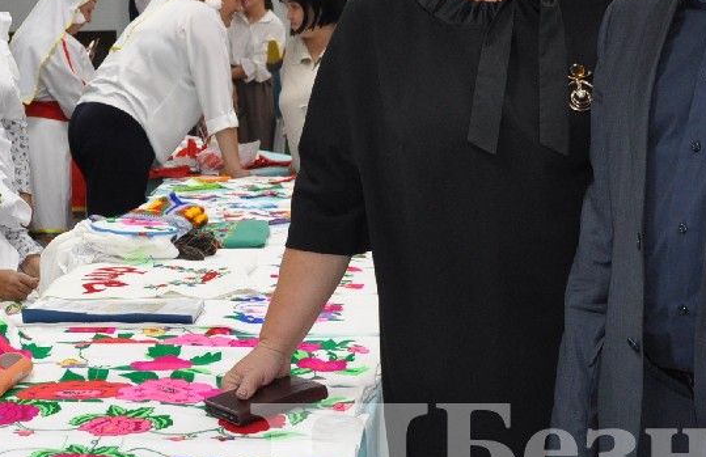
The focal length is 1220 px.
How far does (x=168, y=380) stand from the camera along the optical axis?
1807 mm

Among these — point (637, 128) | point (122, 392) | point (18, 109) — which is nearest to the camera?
point (637, 128)

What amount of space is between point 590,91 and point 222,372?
0.69 m

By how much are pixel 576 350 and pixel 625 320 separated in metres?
0.11

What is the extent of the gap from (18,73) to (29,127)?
34 centimetres

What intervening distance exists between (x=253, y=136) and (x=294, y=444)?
6.34 meters

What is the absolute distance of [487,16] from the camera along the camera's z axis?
1692 mm

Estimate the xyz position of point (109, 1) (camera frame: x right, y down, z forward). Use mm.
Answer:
(-2633, -2448, 12918)

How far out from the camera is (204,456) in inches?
58.2

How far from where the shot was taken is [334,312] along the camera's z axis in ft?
7.65

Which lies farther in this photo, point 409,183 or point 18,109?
point 18,109

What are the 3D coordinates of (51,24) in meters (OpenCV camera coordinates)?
(-1.38, -0.93, 5.46)

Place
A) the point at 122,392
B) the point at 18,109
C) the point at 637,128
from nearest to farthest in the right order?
1. the point at 637,128
2. the point at 122,392
3. the point at 18,109

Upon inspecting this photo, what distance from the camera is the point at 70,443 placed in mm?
1521

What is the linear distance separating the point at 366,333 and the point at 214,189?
2.18m

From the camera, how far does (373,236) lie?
1.78 metres

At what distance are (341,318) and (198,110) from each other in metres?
2.56

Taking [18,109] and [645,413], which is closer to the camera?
[645,413]

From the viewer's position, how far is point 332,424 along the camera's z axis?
1619mm

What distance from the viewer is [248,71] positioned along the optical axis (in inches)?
306

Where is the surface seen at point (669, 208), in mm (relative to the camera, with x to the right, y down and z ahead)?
(373, -24, 1462)

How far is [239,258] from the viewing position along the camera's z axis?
9.43ft
